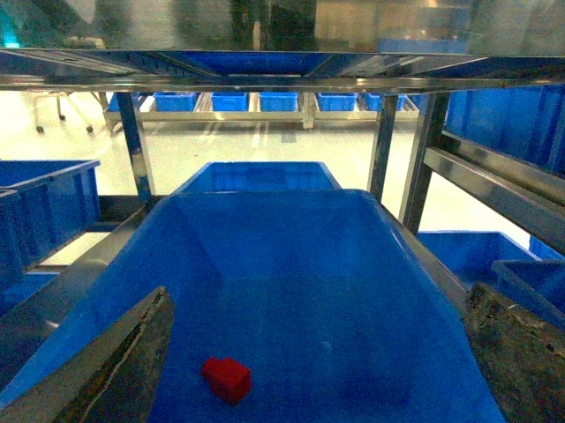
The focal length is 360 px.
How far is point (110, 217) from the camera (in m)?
1.048
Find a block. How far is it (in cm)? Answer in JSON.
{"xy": [226, 379], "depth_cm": 40.4}
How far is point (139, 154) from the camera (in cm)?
96.8
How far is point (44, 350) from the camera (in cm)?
26.0
